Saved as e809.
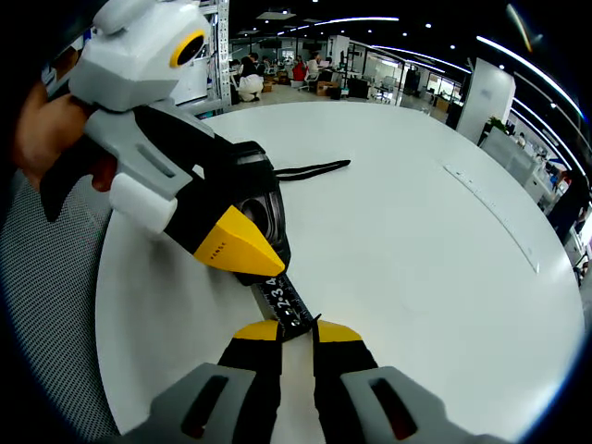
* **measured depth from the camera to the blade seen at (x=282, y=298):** 4.9 inches
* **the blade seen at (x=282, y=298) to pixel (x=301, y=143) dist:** 10.1 inches
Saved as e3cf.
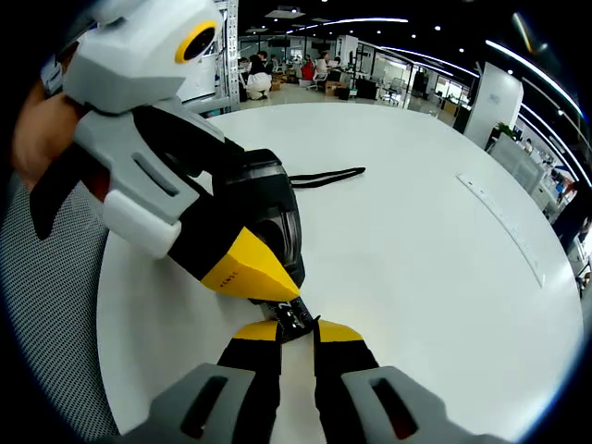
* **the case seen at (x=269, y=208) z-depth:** 3.7 inches
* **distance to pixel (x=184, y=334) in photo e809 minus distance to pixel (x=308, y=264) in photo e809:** -1.8 inches
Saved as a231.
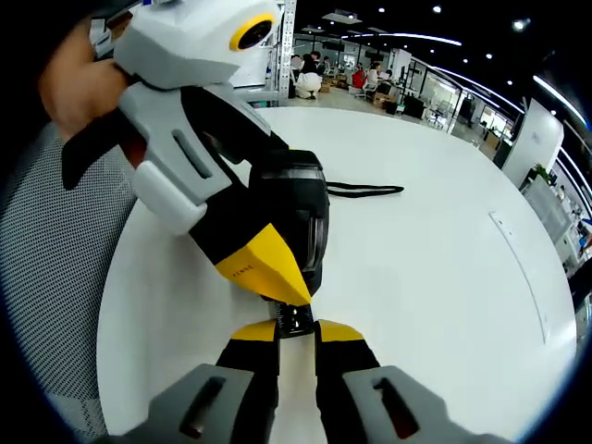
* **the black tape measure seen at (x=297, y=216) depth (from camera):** 3.7 inches
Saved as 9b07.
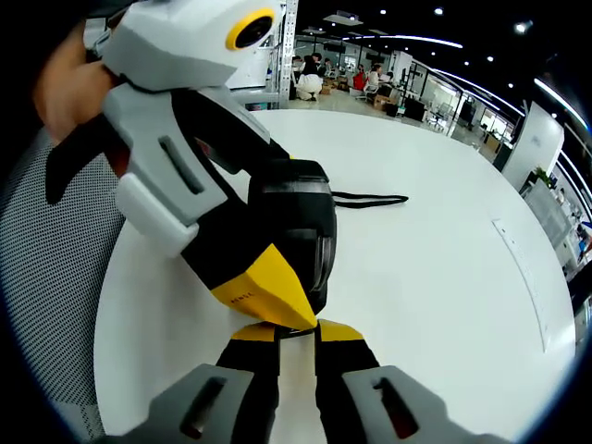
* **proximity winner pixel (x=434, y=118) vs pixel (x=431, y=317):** Pixel (x=431, y=317)
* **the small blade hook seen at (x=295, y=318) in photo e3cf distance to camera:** 4.5 inches
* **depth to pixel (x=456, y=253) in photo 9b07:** 6.9 inches
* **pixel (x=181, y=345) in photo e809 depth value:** 4.1 inches
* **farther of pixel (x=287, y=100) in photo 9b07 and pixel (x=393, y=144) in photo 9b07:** Pixel (x=287, y=100) in photo 9b07
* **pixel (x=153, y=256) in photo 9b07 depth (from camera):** 5.7 inches
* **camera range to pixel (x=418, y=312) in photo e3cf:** 5.0 inches
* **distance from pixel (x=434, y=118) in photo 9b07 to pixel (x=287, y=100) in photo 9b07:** 194.7 inches
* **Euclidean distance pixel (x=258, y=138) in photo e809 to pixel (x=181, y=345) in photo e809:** 12.6 inches
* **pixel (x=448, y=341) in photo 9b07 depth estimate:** 4.3 inches
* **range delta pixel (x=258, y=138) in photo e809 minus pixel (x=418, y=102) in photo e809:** -141.4 inches
